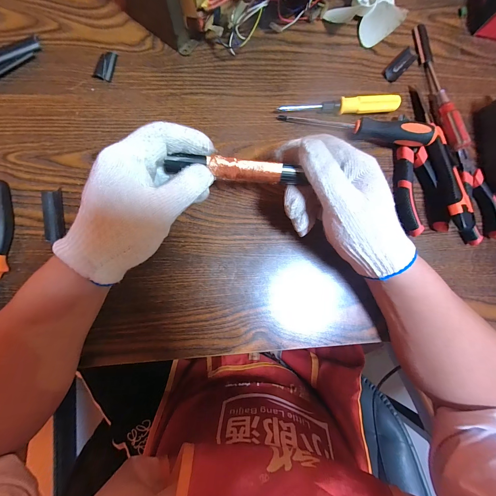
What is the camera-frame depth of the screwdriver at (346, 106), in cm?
31.4
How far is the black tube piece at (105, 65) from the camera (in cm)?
29.8
